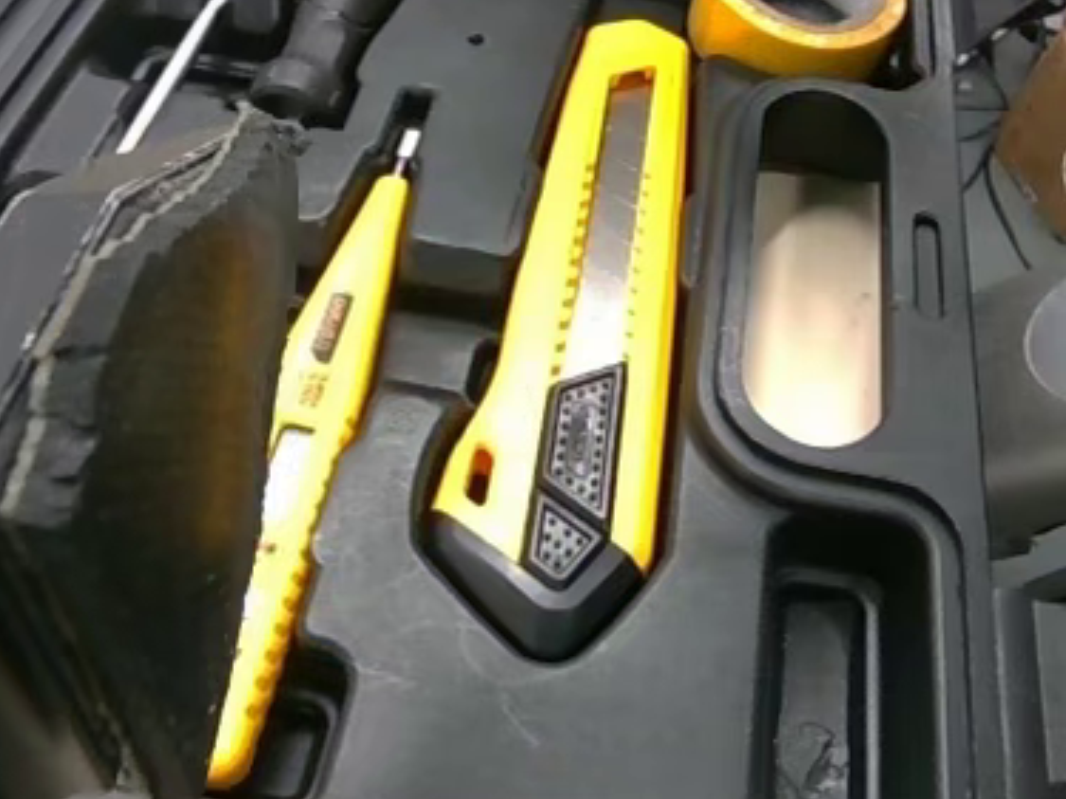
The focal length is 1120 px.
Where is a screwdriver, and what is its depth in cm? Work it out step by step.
Position in the image: (328, 359)
Endpoints: (232, 786), (365, 201)
Size in the image = √((365 - 232)² + (786 - 201)²) = 600 px
Actual size ≈ 10.3 cm
Depth = focal length × actual size / size in the image = 1120 × 10.3 / 600 = 19.2 cm
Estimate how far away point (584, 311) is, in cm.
20.2
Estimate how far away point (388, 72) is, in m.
0.23
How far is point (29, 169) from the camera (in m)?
0.21
